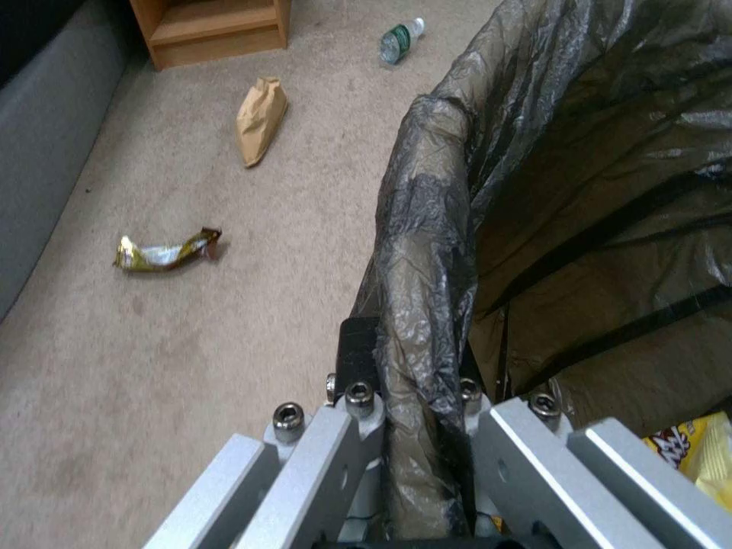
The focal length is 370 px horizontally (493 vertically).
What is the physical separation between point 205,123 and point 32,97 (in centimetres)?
31.4

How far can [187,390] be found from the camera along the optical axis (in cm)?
52.8

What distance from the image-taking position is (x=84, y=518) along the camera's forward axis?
1.477 feet

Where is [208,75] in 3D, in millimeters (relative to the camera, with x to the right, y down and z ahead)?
(-433, -419, 1016)

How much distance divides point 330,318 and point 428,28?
30.97 inches

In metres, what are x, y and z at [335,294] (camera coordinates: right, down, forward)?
(-0.048, 0.020, 0.594)

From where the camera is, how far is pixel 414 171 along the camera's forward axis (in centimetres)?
13.2

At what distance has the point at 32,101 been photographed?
70.2 cm

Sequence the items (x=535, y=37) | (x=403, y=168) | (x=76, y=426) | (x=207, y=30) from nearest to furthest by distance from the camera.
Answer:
(x=403, y=168) → (x=535, y=37) → (x=76, y=426) → (x=207, y=30)

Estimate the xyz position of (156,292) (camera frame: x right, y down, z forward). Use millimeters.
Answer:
(-355, 18, 627)

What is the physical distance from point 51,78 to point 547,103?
0.975 metres

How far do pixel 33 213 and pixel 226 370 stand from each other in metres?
0.480

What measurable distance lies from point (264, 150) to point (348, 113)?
204mm

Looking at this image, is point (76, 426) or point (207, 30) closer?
point (76, 426)

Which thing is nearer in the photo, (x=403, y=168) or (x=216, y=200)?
(x=403, y=168)

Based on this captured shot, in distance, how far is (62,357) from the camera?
0.572 meters

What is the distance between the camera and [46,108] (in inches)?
29.02

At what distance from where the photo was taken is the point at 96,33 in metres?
0.937

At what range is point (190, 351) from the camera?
56.1 centimetres

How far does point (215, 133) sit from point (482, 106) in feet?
2.758

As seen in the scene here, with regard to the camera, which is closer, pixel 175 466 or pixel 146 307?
pixel 175 466

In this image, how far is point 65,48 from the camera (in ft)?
2.668

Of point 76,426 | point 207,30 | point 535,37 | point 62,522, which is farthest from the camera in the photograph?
point 207,30
